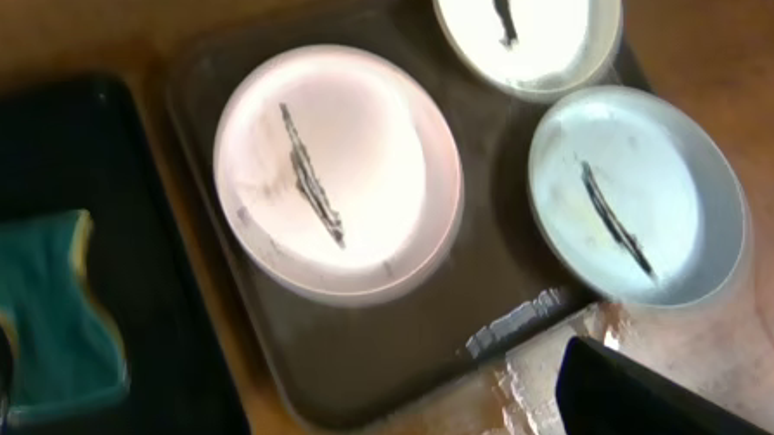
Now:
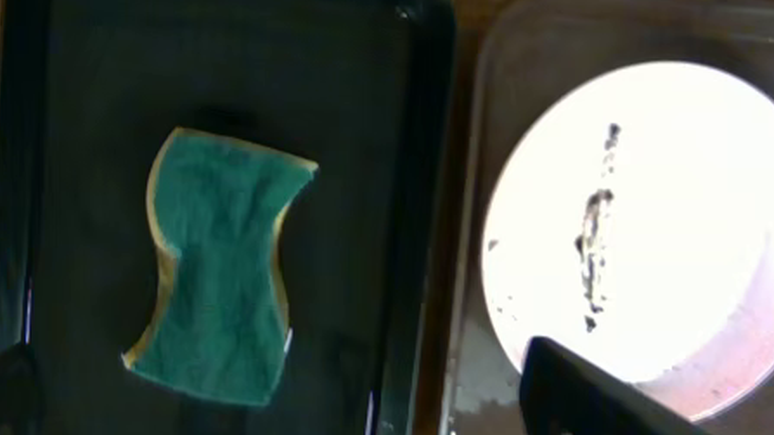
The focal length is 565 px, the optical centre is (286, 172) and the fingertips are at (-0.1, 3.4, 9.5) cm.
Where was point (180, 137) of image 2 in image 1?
out of view
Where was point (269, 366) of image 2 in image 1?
[108, 359]
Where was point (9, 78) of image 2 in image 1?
out of view
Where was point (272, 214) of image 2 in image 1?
[63, 254]
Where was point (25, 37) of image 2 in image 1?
out of view
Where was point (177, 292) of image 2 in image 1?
[21, 340]
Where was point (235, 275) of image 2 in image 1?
[56, 308]
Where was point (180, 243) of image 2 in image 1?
[10, 305]
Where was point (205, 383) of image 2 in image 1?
[65, 392]
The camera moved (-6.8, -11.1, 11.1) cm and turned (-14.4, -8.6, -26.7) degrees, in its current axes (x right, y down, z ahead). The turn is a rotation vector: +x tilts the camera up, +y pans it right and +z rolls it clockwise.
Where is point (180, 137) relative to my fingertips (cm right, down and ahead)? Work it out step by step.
Same point in image 1: out of view, so can't triangulate
Depth ≈ 24.9 cm
Right of the camera = (x - centre x) * depth / focal length = (180 - 286) * 24.9 / 565 = -4.7 cm
Down from the camera = (y - centre y) * depth / focal length = (137 - 172) * 24.9 / 565 = -1.5 cm
From the fingertips = (right, down, depth) - fingertips = (-4.7, -1.5, 24.9) - (-0.1, 3.4, 9.5) = (-4.6, -4.9, 15.4) cm
Between the fingers? no
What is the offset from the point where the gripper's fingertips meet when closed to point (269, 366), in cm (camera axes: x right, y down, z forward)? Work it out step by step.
Same point in image 1: (108, 359)
Lens distortion: small
With the camera's turn undone = (108, 359) rotated by (14.4, 8.6, 26.7) degrees = (171, 138)
Disparity in y = 138 - 366 = -228 px
Pixels from centre = 138 - 172 = -34 px
Depth = (focal length * move down - pixels from centre * move ahead) / disparity = (565 * (-11.1) - (-34) * 11.1) / (-228) = (-6271.5 - (-377.4)) / (-228) = -5894.1 / (-228) = 25.9 cm
Right of the camera = (x - centre x) * depth / focal length = (269 - 286) * 25.9 / 565 = -0.8 cm
Down from the camera = (y - centre y) * depth / focal length = (366 - 172) * 25.9 / 565 = 8.9 cm
From the fingertips = (right, down, depth) - fingertips = (-0.8, 8.9, 25.9) - (-0.1, 3.4, 9.5) = (-0.7, 5.5, 16.4) cm
Between the fingers? no
